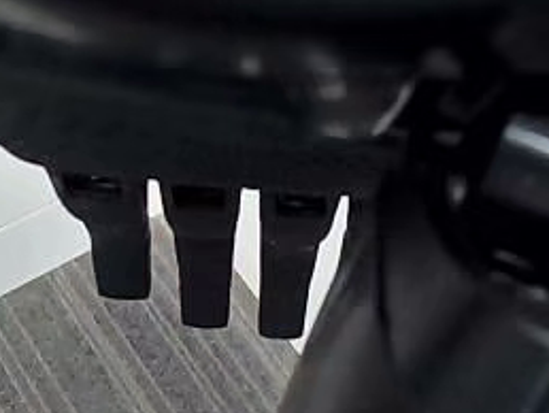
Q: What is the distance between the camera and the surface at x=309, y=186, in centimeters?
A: approx. 7.5cm
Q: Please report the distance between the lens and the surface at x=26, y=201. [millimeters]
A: approx. 606mm
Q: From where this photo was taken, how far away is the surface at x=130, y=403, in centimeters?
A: approx. 60.2cm
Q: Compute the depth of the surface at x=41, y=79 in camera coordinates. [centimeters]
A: approx. 5.7cm
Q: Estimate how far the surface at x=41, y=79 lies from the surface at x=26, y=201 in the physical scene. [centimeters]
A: approx. 58.5cm
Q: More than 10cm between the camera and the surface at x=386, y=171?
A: no
